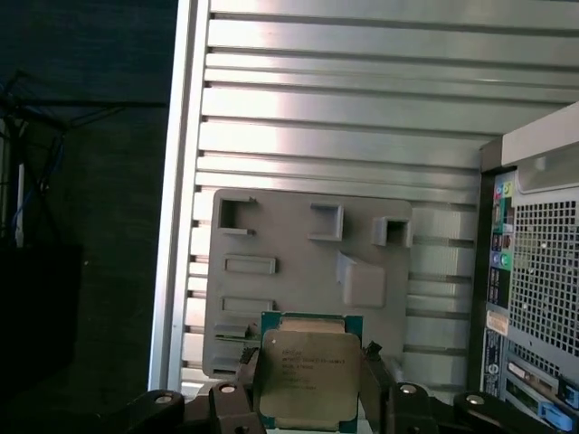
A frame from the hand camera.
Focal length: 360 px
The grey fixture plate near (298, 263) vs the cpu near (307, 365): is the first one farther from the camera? Yes.
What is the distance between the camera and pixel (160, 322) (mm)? Roughly 404mm.
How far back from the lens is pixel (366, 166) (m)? Roughly 0.397m.
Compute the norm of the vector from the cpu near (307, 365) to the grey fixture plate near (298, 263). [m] Roughly 0.237m.
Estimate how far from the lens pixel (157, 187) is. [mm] Roughly 1237mm.
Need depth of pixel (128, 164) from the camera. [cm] Roughly 124.6cm.
